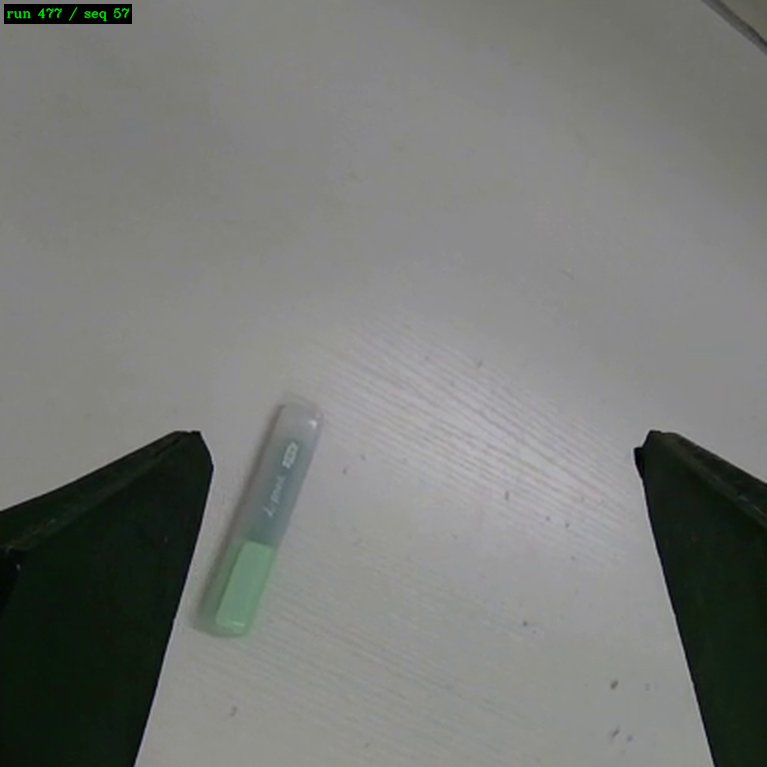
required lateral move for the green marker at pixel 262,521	Left
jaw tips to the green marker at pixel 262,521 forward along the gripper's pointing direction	8.7 centimeters
